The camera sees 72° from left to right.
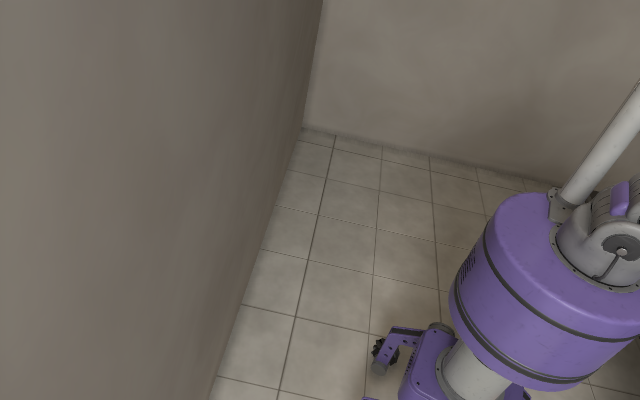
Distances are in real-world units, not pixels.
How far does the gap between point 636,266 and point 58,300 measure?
86.2cm

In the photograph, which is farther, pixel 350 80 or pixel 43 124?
pixel 350 80

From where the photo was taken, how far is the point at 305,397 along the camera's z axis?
151.5 cm

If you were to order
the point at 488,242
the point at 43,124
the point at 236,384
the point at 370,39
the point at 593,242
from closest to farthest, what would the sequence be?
the point at 43,124
the point at 593,242
the point at 488,242
the point at 236,384
the point at 370,39

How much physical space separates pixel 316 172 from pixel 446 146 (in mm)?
850

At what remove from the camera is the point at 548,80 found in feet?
7.70

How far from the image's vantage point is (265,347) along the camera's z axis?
1.62m

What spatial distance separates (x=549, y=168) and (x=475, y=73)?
80.8cm

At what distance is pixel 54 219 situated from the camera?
35.7 centimetres

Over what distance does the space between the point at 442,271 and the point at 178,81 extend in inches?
68.91

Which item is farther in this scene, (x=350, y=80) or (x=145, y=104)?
(x=350, y=80)

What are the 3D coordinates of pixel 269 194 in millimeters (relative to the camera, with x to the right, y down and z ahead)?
(-212, -23, 1851)

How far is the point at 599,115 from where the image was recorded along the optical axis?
2430mm

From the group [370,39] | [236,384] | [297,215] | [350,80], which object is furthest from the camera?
[350,80]

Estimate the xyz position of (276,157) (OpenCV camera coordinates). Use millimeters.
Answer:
(-177, -173, 1795)

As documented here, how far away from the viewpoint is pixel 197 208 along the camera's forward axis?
2.555ft

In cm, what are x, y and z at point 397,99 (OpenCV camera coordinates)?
(44.7, -58.0, 254.4)

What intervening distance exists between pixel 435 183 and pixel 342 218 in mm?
688

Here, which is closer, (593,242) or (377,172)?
(593,242)

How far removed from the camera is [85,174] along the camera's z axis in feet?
1.27

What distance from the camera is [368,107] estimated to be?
2604mm

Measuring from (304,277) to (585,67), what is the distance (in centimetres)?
180.2

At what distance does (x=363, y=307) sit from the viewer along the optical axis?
6.011 feet
